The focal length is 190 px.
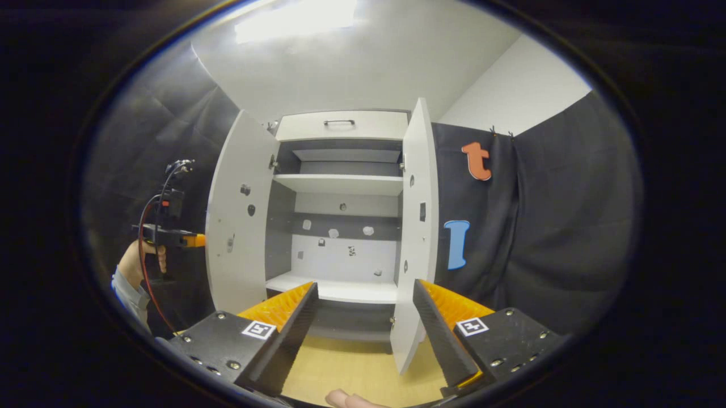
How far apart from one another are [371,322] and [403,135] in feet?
2.896

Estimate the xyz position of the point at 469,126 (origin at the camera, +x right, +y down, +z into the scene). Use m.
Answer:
(1.109, -0.972, 1.487)

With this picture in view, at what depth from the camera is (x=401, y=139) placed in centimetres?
57.3

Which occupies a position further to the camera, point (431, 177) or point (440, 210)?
point (440, 210)

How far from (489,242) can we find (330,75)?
2.274 meters

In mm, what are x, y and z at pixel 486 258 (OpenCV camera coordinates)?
(723, 337, 860)

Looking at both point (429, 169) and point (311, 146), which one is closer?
point (429, 169)

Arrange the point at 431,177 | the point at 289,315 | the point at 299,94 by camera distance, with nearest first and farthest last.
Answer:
the point at 289,315, the point at 431,177, the point at 299,94

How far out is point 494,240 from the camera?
859mm

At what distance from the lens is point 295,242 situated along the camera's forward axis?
84.0cm

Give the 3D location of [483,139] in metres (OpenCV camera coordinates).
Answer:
(0.778, -0.508, 0.917)

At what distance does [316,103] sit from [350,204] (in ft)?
6.521

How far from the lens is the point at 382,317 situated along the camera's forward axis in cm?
72.7

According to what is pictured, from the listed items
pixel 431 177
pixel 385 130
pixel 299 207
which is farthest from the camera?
pixel 299 207

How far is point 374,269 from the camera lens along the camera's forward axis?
82.0 centimetres

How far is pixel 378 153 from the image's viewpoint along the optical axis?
0.716m

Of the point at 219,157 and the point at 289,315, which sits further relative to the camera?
the point at 219,157

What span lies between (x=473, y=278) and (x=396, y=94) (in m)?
2.276

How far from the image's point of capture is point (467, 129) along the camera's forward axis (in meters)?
0.936

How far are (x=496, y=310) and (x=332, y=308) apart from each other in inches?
42.51

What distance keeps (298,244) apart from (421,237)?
2.236ft

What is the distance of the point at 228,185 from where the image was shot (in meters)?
0.355

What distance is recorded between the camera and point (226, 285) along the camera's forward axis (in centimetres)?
31.7
